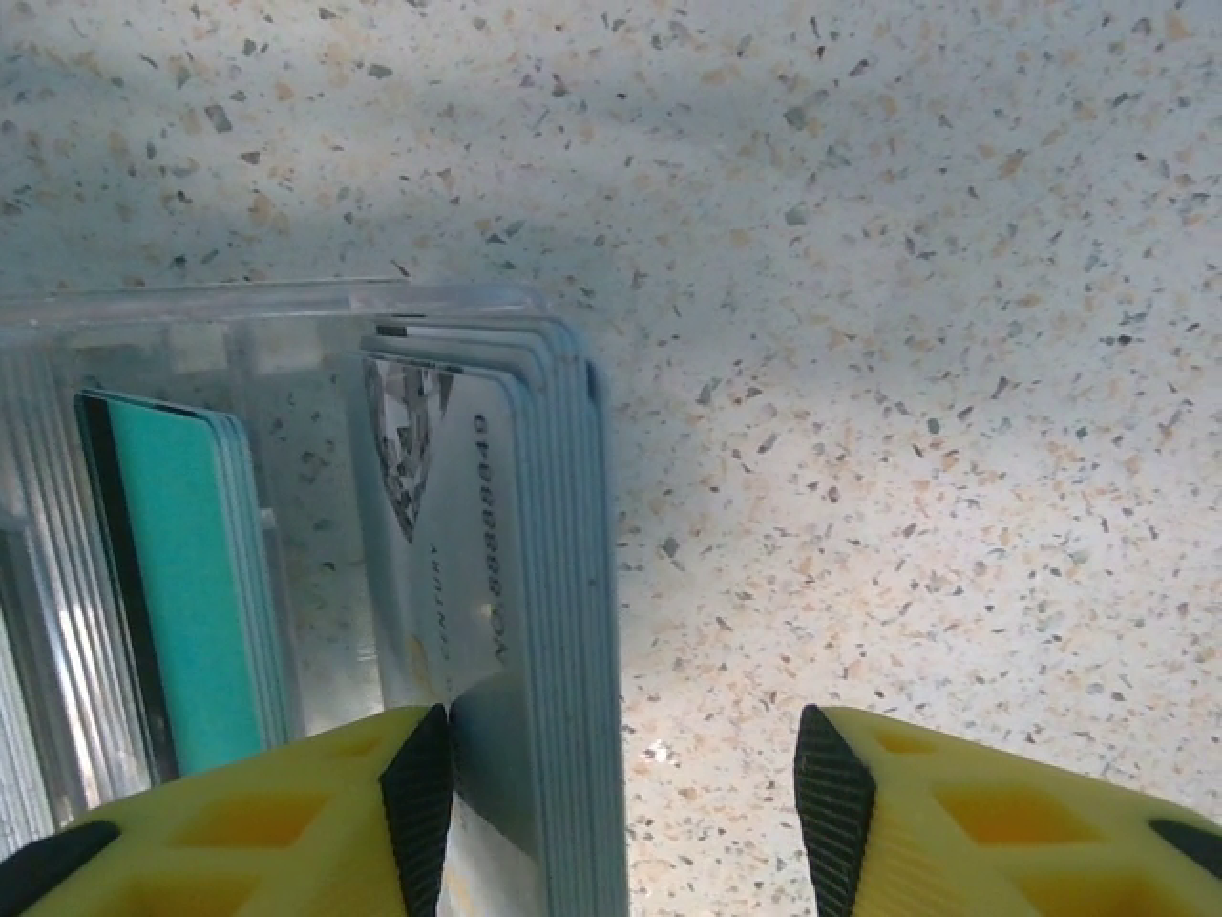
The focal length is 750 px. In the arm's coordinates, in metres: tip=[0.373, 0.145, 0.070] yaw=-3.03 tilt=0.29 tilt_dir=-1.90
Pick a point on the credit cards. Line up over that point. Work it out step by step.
Credit cards: at (506, 612)
Spot straight below the gripper: (624, 744)
Error right in the picture ~ -0.014 m
Error up in the picture ~ 0.023 m
Picture right, in the arm's axes = (cos(yaw), sin(yaw)) = (cos(-3.03), sin(-3.03)) = (-0.994, -0.111)
Picture up, in the arm's axes = (-sin(yaw), cos(yaw)) = (0.111, -0.994)
Move = error right * picture right + error up * picture up = -0.014 * (-0.994, -0.111) + 0.023 * (0.111, -0.994) = (0.016, -0.021) m
Target = tip + move = (0.373, 0.145) + (0.016, -0.021) = (0.389, 0.124) m
Length of the move = sqrt(0.016**2 + (-0.021)**2) = 0.026 m
Already lined up (within 0.02 m)? 0.026 >= 0.02, so no
